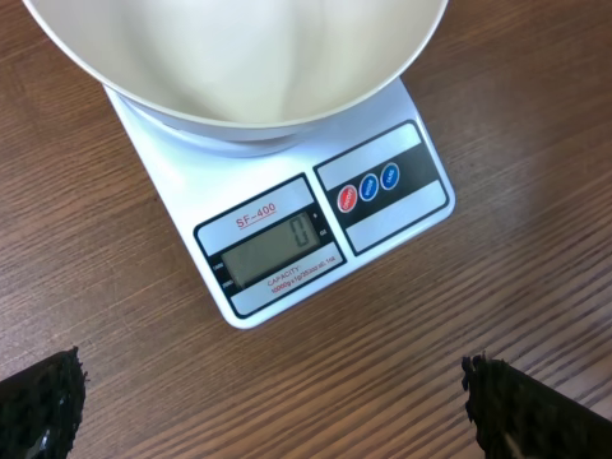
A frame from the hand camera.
- Taking depth into account, what's the distance between pixel (131,54) and pixel (120,181)?
(a) 2.8 inches
(b) 4.0 inches
(c) 1.9 inches
- a
- Pixel (392,79) — depth?
(a) 6.0 inches
(b) 10.2 inches
- a
- Which is farther out, pixel (120,181) or pixel (506,111)?
(a) pixel (120,181)
(b) pixel (506,111)
- b
- Depth to pixel (143,94), please.
(a) 37.8 inches
(b) 12.6 inches
(c) 7.3 inches
(d) 21.8 inches
- c
